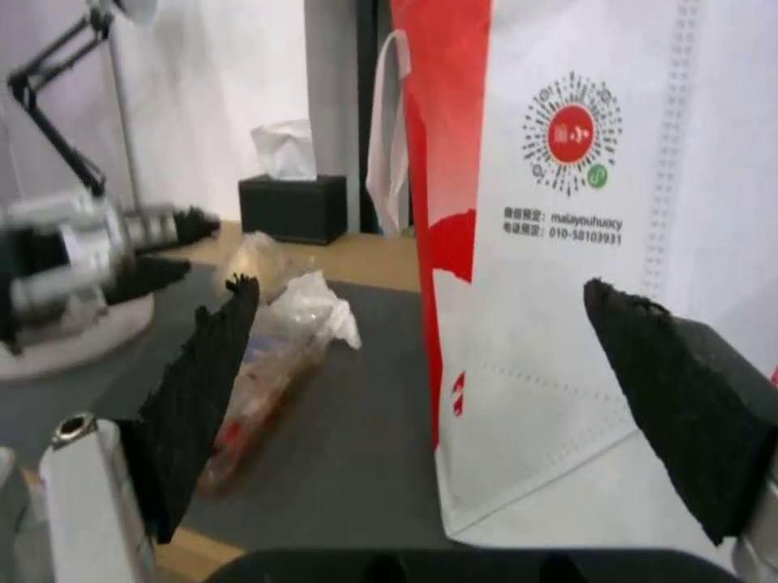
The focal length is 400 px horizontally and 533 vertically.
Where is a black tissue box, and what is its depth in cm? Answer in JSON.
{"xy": [298, 211], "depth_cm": 81.6}
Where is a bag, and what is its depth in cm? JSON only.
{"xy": [592, 136], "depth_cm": 19.3}
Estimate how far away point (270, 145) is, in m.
0.856
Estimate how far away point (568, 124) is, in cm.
19.6
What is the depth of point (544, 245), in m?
0.207
